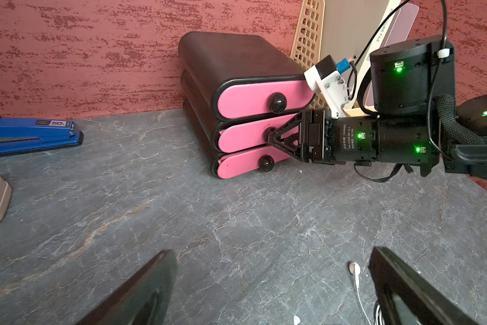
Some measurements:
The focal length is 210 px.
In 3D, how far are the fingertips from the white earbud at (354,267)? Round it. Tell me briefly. 11 in from the fingertips.
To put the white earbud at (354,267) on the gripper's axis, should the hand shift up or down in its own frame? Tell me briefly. Move the gripper down.
